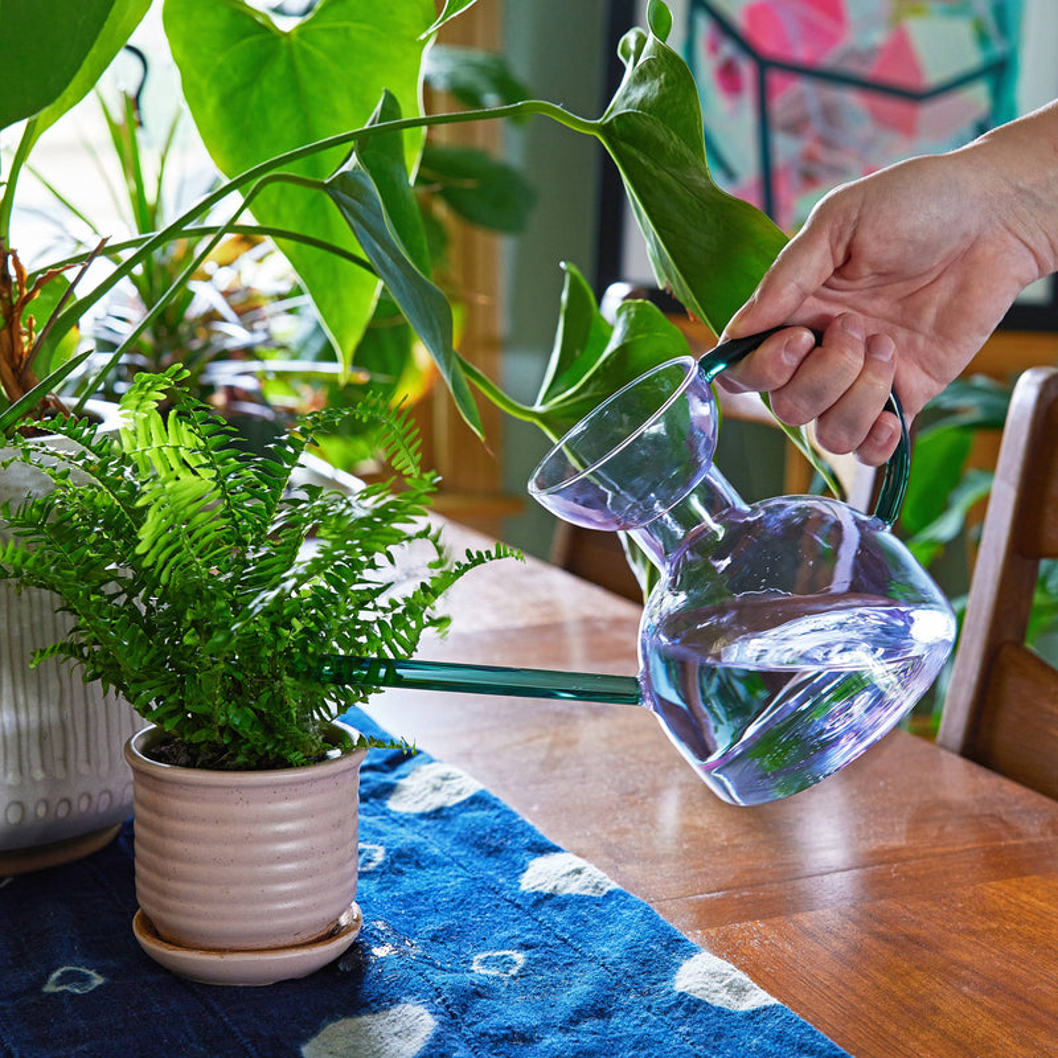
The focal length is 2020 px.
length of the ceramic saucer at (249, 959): 8.9 centimeters
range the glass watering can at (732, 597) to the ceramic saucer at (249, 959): 26.0 centimeters
